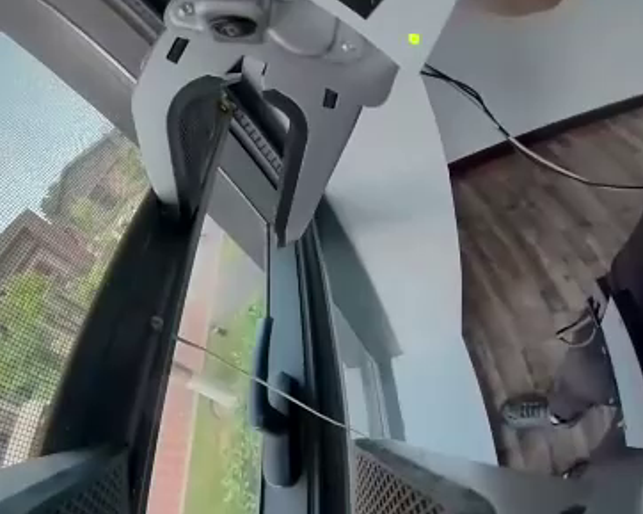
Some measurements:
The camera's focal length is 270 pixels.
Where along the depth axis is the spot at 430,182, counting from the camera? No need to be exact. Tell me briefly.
The spot at 430,182 has a depth from the camera of 22 in.

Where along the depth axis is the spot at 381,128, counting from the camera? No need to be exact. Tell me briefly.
The spot at 381,128 has a depth from the camera of 18 in.

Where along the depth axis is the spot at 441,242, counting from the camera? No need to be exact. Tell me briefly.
The spot at 441,242 has a depth from the camera of 26 in.

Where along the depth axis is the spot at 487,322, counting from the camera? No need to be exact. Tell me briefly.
The spot at 487,322 has a depth from the camera of 49 in.

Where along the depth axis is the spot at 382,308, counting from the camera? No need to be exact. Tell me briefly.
The spot at 382,308 has a depth from the camera of 34 in.

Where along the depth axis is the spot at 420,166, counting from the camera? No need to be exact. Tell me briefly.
The spot at 420,166 has a depth from the camera of 21 in.

